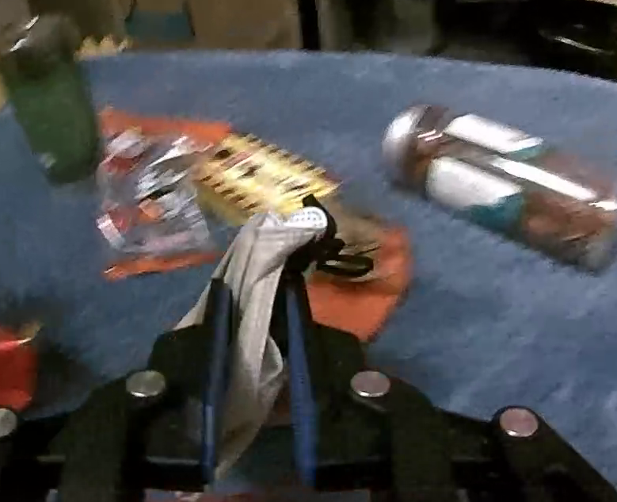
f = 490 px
How far does point x=153, y=148 lie from the point of view of this shot?
A) 15.0 cm
B) 28.7 cm
B
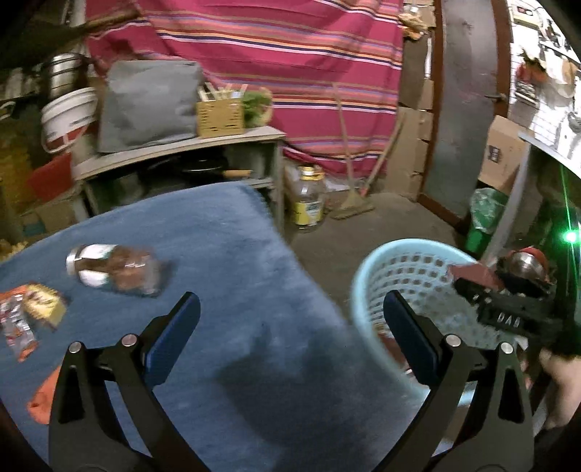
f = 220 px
How far does point x=368, y=328 lie from the point of view of this shot?
A) 10.1 cm
B) 3.0 cm
C) 5.5 cm
D) 18.4 cm
D
